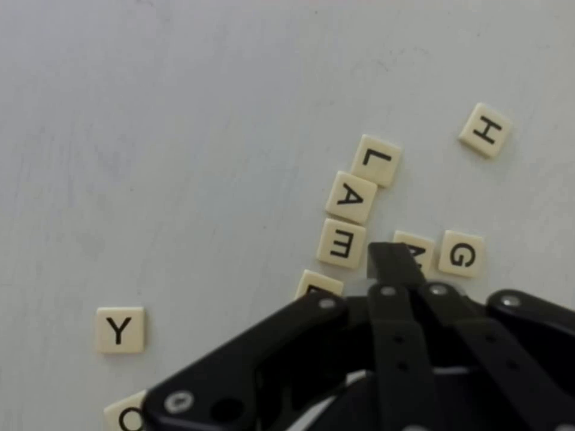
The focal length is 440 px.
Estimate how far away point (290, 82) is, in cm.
19.1
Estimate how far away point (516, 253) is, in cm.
20.4
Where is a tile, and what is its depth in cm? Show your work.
Pixel: (486, 130)
Endpoints: (475, 150), (497, 111)
Size in pixels = sqrt((497 - 475)^2 + (150 - 111)^2) = 45 px
Physical size: about 2.0 cm
Depth = focal length * physical size / size in pixels = 440 * 2.0 / 45 = 19.6 cm
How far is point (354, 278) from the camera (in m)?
0.20
